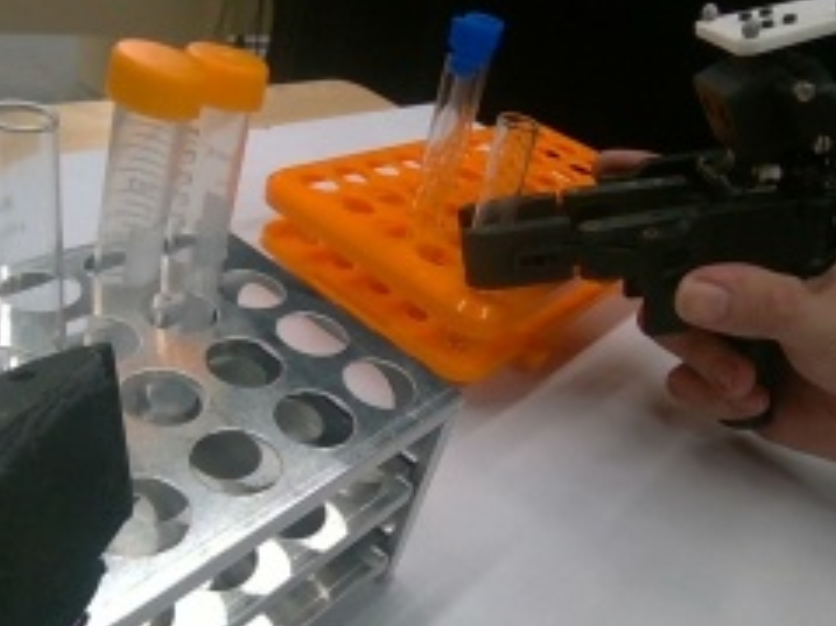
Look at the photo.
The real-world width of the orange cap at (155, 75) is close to 2 cm.
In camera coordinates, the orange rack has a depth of 31 cm.
